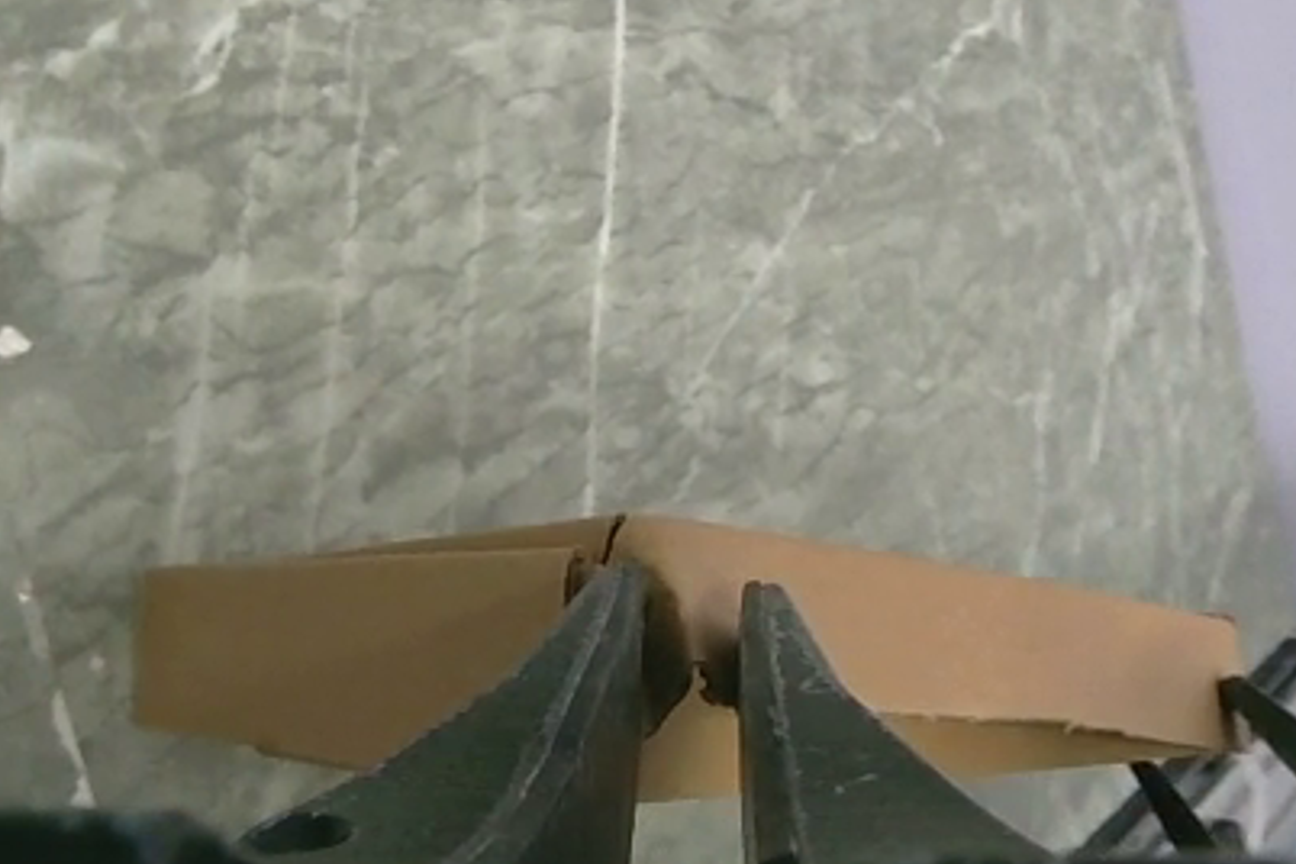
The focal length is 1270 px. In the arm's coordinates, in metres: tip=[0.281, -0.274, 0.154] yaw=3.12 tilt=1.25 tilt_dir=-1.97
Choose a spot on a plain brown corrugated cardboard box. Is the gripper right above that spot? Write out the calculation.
Plain brown corrugated cardboard box: pixel (333, 659)
Spot straight below the gripper: (436, 622)
Error right in the picture: about -0.002 m
Error up in the picture: about -0.005 m
Picture right, in the arm's axes = (cos(yaw), sin(yaw)) = (cos(3.12), sin(3.12)) = (-1.000, 0.022)
Picture up, in the arm's axes = (-sin(yaw), cos(yaw)) = (-0.022, -1.000)
Move = error right * picture right + error up * picture up = -0.002 * (-1.000, 0.022) + (-0.005) * (-0.022, -1.000) = (0.002, 0.005) m
New position = tip + move = (0.281, -0.274) + (0.002, 0.005) = (0.283, -0.269) m
Length of the move = sqrt(0.002^2 + 0.005^2) = 0.005 m
Lined up (within 0.02 m)? 0.005 < 0.02, so yes
